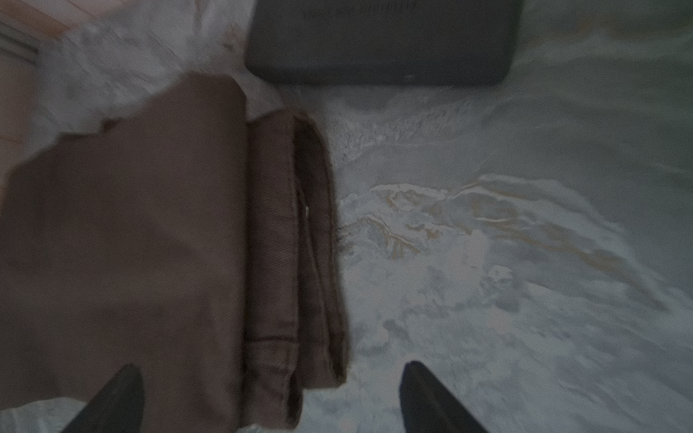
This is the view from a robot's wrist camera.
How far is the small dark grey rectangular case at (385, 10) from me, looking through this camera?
19.1 cm
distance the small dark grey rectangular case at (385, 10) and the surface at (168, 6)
25.4 cm
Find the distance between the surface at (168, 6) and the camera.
30.9 cm
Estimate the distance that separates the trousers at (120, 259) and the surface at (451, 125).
23.2 cm
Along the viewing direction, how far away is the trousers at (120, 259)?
21.9 cm
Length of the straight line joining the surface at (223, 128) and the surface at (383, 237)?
11.2 cm
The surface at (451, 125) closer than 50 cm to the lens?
yes
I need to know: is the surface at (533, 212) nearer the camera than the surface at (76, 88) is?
yes
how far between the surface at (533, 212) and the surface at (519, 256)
2.1 cm
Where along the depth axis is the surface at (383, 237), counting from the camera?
21.6 cm
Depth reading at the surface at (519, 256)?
19.3 cm
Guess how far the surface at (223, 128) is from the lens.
18.3 cm
